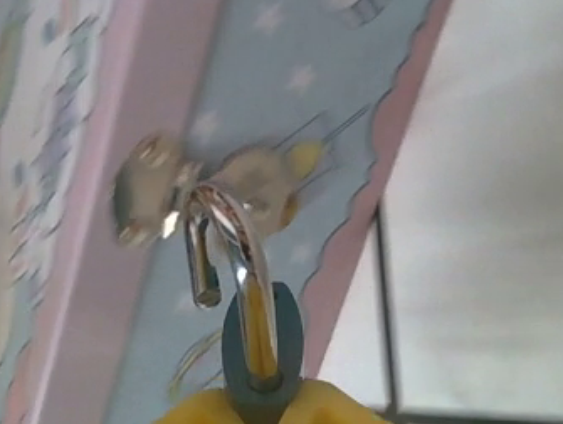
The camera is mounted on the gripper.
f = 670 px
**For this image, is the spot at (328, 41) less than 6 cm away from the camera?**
No

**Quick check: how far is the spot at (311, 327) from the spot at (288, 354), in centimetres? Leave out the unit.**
7.8

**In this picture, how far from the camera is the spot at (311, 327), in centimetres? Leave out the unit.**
16.8

